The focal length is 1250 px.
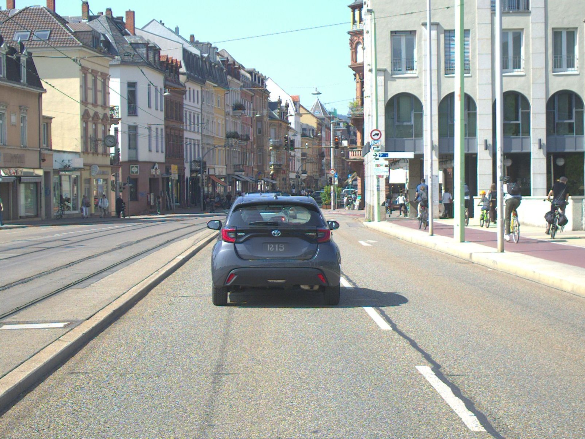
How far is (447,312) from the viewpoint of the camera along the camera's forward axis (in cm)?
1619

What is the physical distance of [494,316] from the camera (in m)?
15.6

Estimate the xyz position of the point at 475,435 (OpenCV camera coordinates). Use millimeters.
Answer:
(1171, 1372, 8042)

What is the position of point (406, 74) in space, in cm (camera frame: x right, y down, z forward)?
(611, -773, 6710)

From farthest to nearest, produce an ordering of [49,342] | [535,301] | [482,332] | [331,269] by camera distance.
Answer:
1. [535,301]
2. [331,269]
3. [482,332]
4. [49,342]

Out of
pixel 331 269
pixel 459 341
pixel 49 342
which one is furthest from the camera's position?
pixel 331 269

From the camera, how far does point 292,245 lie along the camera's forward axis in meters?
16.4

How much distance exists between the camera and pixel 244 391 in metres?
9.64

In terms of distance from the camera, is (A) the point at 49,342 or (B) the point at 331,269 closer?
(A) the point at 49,342

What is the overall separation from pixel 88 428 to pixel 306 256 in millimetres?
8491

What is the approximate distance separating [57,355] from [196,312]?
503 cm

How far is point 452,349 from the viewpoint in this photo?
12351 mm

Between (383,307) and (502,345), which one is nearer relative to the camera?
(502,345)

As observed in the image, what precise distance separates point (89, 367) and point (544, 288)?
36.0 ft

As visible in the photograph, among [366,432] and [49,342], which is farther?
[49,342]

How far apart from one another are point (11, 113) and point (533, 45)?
97.7ft

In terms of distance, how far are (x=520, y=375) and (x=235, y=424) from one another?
3.24m

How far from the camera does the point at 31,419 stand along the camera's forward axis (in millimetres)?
8355

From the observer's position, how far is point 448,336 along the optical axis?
13.5 metres

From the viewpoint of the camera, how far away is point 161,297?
18.3 meters

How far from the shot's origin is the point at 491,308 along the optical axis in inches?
658

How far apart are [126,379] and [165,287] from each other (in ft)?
31.5

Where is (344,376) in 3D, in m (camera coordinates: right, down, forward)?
(0.43, 1.30, 10.40)
